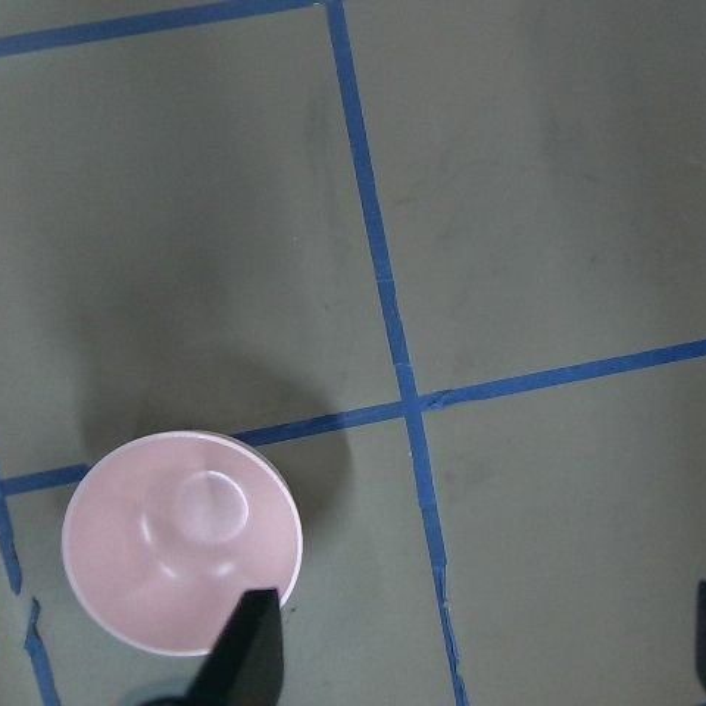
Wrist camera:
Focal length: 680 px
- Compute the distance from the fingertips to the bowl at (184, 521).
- 291 mm.
